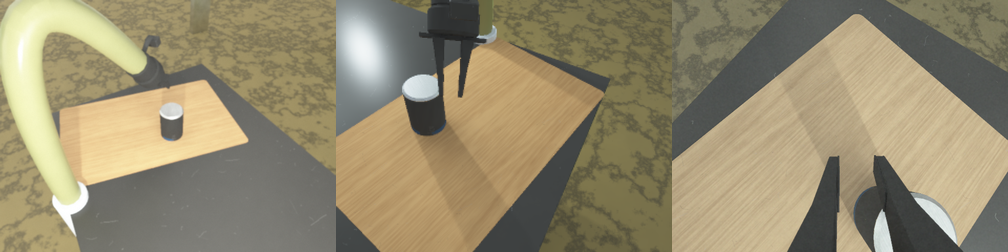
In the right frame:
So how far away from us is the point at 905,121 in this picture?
approx. 30.1 centimeters
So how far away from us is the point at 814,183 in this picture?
approx. 26.4 centimeters
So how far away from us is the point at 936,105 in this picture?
approx. 31.3 centimeters
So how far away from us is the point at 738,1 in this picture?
approx. 112.1 centimeters
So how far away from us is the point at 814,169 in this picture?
approx. 26.9 centimeters
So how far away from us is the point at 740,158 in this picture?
approx. 26.3 centimeters
